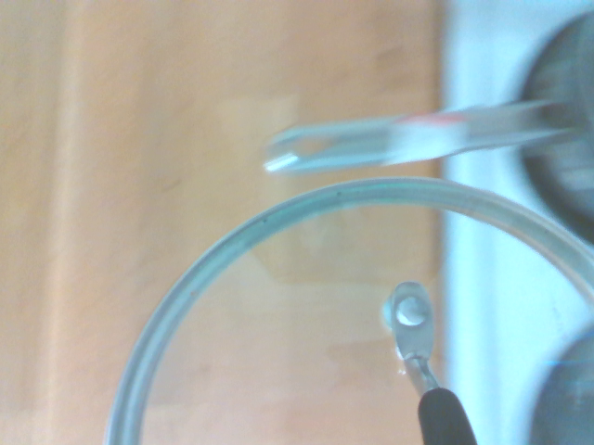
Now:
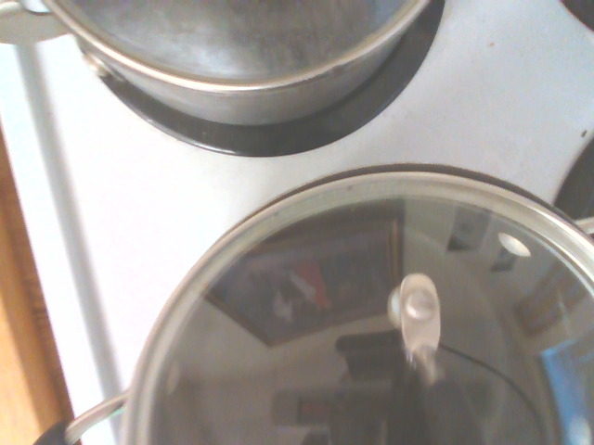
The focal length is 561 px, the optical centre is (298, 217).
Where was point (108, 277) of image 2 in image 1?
[504, 322]
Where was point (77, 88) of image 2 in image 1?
[502, 185]
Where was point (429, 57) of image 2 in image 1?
out of view
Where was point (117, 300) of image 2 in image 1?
[509, 341]
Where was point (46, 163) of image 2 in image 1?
[473, 232]
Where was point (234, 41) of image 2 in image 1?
out of view
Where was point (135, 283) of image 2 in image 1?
[523, 331]
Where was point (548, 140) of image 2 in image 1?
out of view
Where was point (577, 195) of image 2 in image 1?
out of view
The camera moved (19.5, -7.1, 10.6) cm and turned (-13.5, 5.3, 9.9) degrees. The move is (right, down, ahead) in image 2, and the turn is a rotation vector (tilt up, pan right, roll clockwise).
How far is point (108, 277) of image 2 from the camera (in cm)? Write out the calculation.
Same point in image 1: (504, 322)
Lens distortion: small
Without the rotation = (504, 322) rotated by (13.5, -5.3, -9.9) degrees = (448, 157)
Parallax in x = 448 - 108 = 340 px
Pixels from centre = 448 - 298 = 150 px
Depth = (focal length * move right - pixels from centre * move ahead) / parallax = (561 * 19.5 - 150 * 10.6) / 340 = (10939.5 - 1590) / 340 = 9349.5 / 340 = 27.5 cm
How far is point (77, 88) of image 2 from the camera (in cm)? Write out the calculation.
Same point in image 1: (502, 185)
Lens distortion: small
Without the rotation = (502, 185) rotated by (13.5, -5.3, -9.9) degrees = (433, 20)
Parallax in x = 433 - 77 = 356 px
Pixels from centre = 433 - 298 = 135 px
Depth = (focal length * move right - pixels from centre * move ahead) / parallax = (561 * 19.5 - 135 * 10.6) / 356 = (10939.5 - 1431) / 356 = 9508.5 / 356 = 26.7 cm
